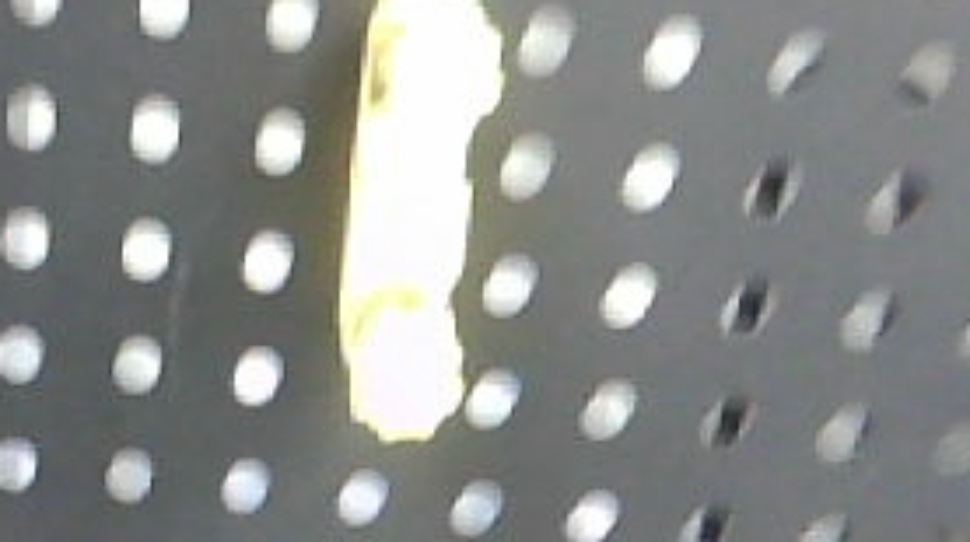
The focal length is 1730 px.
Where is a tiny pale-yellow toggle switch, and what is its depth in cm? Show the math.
Pixel: (428, 85)
Edges: (350, 199), (469, 212)
Apparent size = √((469 − 350)² + (212 − 199)²) = 120 px
True size ≈ 1.5 cm
Depth = focal length × true size ÷ apparent size = 1730 × 1.5 ÷ 120 = 21.6 cm
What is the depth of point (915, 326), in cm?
23.6
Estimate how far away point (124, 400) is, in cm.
23.9
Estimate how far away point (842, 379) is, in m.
0.238
